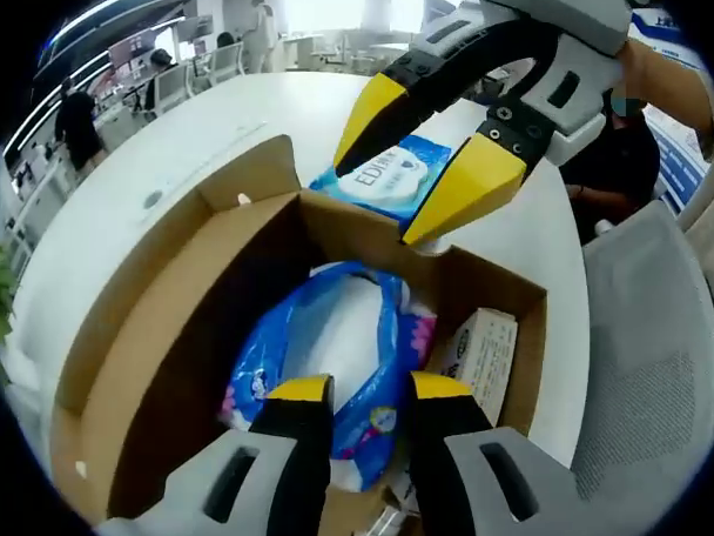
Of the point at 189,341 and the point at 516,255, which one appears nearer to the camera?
the point at 189,341

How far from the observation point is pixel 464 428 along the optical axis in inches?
2.38

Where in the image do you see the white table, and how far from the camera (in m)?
[221,126], 0.399 m

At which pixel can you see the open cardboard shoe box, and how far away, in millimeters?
[162,326], 99 millimeters

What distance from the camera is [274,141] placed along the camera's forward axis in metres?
0.135

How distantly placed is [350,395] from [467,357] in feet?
0.203

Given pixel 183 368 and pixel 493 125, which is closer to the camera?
pixel 493 125

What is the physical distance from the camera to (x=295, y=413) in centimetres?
7.4

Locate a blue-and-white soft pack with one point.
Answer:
[327, 349]

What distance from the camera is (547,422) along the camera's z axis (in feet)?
0.431

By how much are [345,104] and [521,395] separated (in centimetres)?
55.2

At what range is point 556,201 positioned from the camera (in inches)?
11.60

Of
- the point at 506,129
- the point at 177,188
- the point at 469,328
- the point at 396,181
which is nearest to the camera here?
the point at 506,129

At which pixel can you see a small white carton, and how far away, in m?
(479, 355), 0.110 m

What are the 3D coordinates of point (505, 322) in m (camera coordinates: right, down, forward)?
(0.083, 0.031, 0.119)

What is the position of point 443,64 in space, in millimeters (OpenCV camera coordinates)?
(34, -85, 73)

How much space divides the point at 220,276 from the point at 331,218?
0.223ft

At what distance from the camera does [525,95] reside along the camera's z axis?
0.057 meters

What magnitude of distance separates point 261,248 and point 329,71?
185.79 inches

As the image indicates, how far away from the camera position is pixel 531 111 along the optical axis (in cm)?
5.7

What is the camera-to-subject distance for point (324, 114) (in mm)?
406
